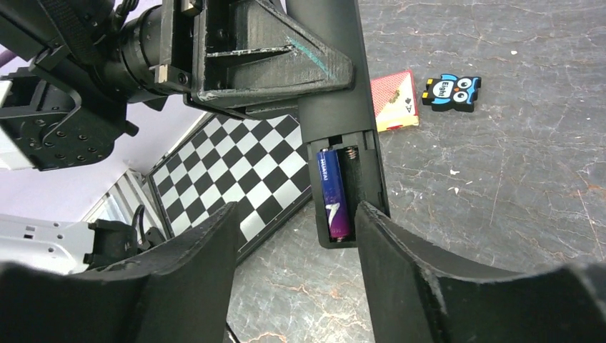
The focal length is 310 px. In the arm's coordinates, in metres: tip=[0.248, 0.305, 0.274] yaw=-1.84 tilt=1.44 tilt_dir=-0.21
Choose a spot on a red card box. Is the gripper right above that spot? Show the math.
Red card box: pixel (393, 99)
Spot straight below the gripper: (309, 217)
Error right in the picture ≈ 0.042 m
Error up in the picture ≈ 0.265 m
Picture right, in the arm's axes = (cos(yaw), sin(yaw)) = (cos(-1.84), sin(-1.84)) = (-0.266, -0.964)
Picture up, in the arm's axes = (-sin(yaw), cos(yaw)) = (0.964, -0.266)
Move = error right × picture right + error up × picture up = 0.042 × (-0.266, -0.964) + 0.265 × (0.964, -0.266) = (0.244, -0.111) m
Goal = tip + move = (0.248, 0.305) + (0.244, -0.111) = (0.492, 0.194) m
Length of the move = √(0.244² + (-0.111)²) = 0.268 m
Lined up (within 0.02 m)? 0.268 ≥ 0.02, so no
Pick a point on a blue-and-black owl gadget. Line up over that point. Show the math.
Blue-and-black owl gadget: pixel (451, 92)
Spot straight below the gripper: (309, 217)
Error right in the picture ≈ 0.119 m
Error up in the picture ≈ 0.250 m
Picture right, in the arm's axes = (cos(yaw), sin(yaw)) = (cos(-1.84), sin(-1.84)) = (-0.266, -0.964)
Picture up, in the arm's axes = (-sin(yaw), cos(yaw)) = (0.964, -0.266)
Move = error right × picture right + error up × picture up = 0.119 × (-0.266, -0.964) + 0.250 × (0.964, -0.266) = (0.209, -0.181) m
Goal = tip + move = (0.248, 0.305) + (0.209, -0.181) = (0.457, 0.124) m
Length of the move = √(0.209² + (-0.181)²) = 0.276 m
Lined up to begin with (within 0.02 m)? 0.276 ≥ 0.02, so no
